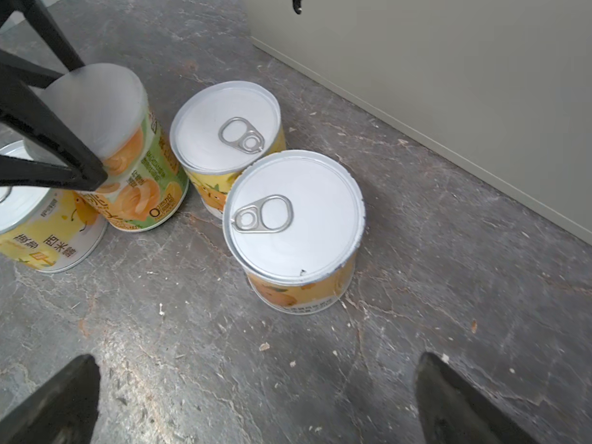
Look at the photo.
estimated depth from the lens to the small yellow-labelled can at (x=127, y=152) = 0.18 metres
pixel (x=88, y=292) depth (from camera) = 0.23 metres
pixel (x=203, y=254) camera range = 0.23 metres
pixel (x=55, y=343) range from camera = 0.21 metres
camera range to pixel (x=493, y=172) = 0.23 metres
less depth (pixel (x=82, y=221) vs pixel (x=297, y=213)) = pixel (x=297, y=213)
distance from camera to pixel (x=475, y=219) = 0.23 metres
